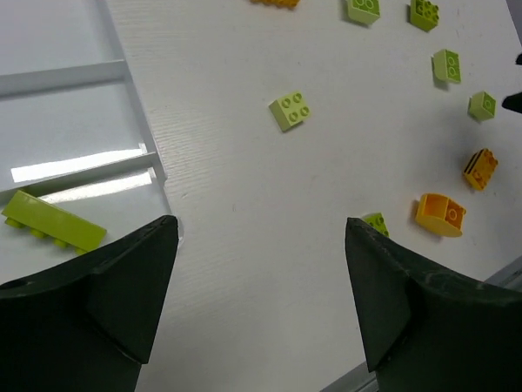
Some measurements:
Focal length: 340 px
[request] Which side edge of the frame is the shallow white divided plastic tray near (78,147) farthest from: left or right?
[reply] right
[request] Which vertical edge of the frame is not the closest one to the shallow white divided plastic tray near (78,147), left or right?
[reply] right
